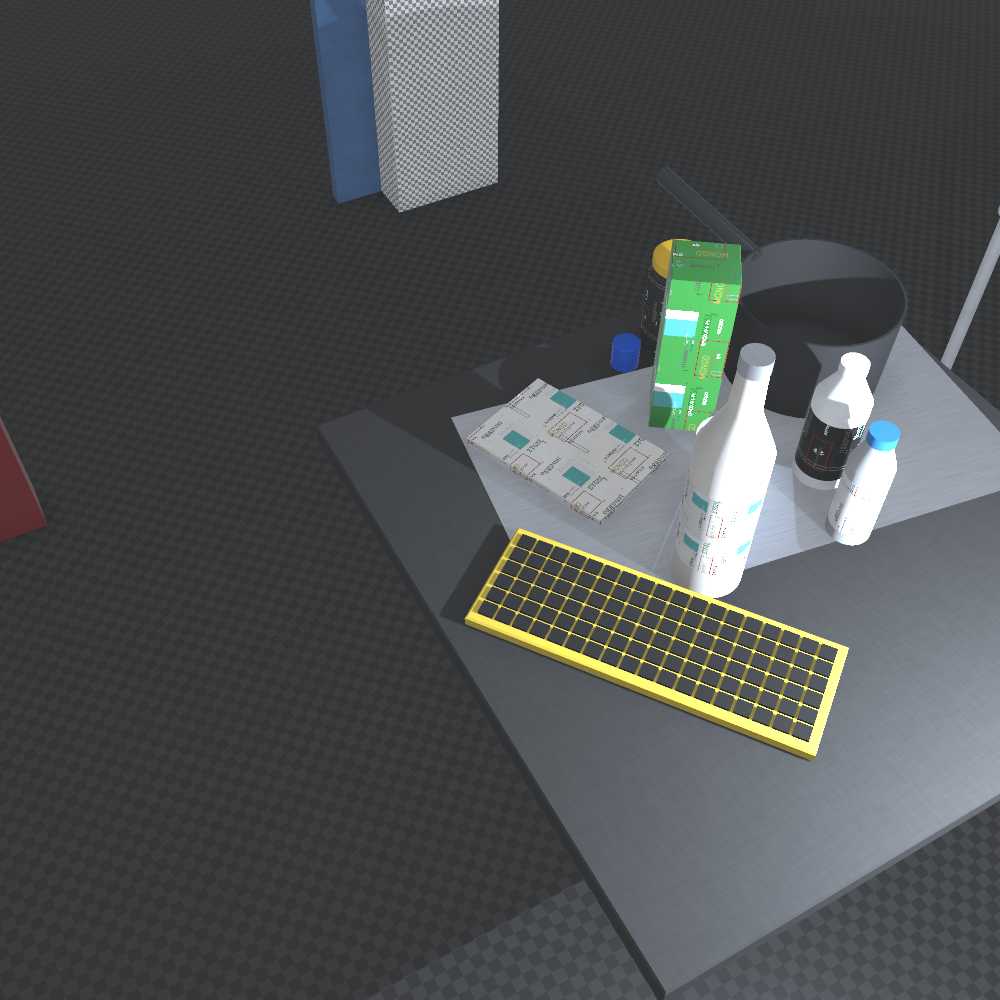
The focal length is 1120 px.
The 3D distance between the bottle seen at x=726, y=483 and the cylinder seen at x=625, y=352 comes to 371 mm.
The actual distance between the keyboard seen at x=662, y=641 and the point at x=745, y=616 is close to 93 mm.
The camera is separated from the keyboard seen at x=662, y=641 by 1097 mm.
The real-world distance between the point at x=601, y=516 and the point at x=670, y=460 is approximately 126 mm.
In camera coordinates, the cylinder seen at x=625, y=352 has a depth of 1348 mm.
